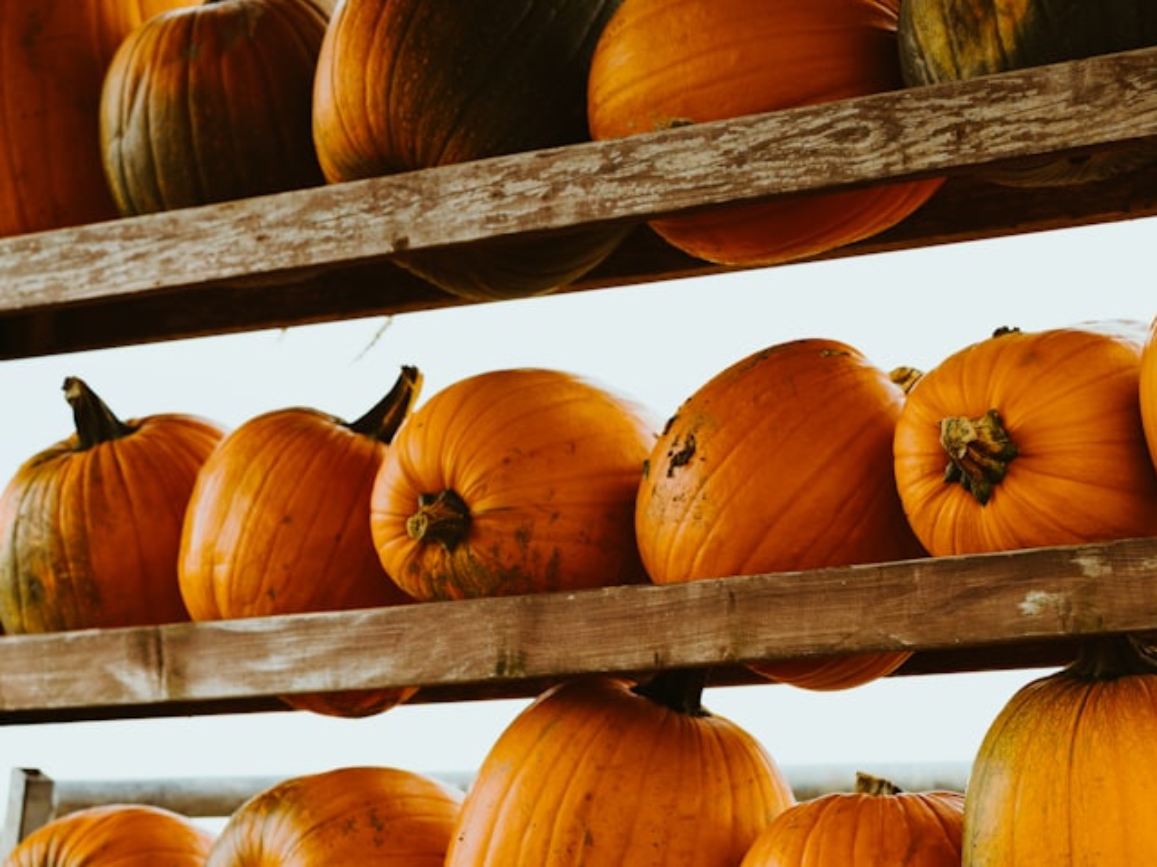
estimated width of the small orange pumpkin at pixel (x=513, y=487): 0.7 ft.
